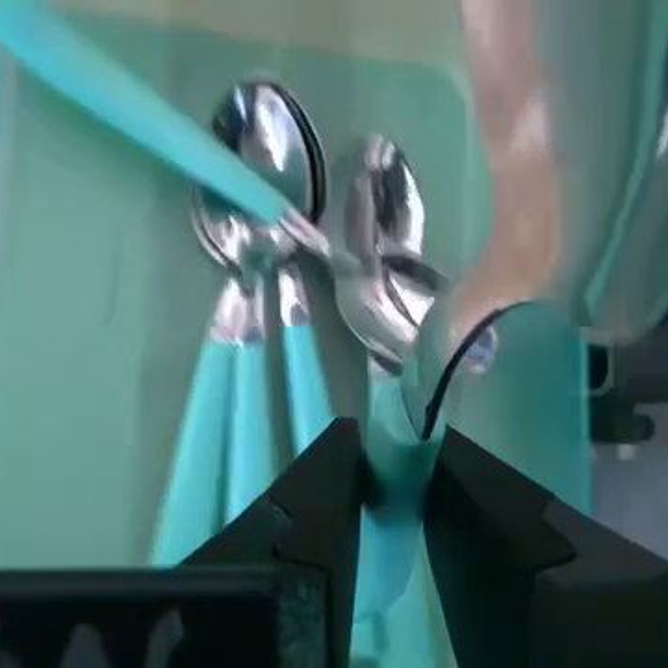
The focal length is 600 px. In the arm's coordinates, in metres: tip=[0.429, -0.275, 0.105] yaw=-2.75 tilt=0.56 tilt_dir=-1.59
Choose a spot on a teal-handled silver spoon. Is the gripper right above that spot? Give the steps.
Teal-handled silver spoon: pixel (379, 297)
Going straight down, the gripper lands at: (294, 440)
Gap right in the image ≈ 0.022 m
Gap up in the image ≈ 0.046 m
Image right, in the arm's axes = (cos(yaw), sin(yaw)) = (cos(-2.75), sin(-2.75)) = (-0.924, -0.382)
Image up, in the arm's axes = (-sin(yaw), cos(yaw)) = (0.382, -0.924)
Move = gap right · image right + gap up · image up = 0.022 · (-0.924, -0.382) + 0.046 · (0.382, -0.924) = (-0.003, -0.051) m
Goal = tip + move = (0.429, -0.275) + (-0.003, -0.051) = (0.426, -0.326) m
Distance to move = √((-0.003)² + (-0.051)²) = 0.051 m
Lined up (within 0.02 m)? 0.051 ≥ 0.02, so no
